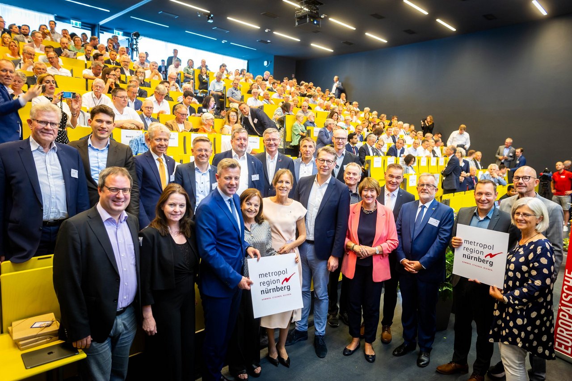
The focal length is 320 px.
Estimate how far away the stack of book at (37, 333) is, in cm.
178.0
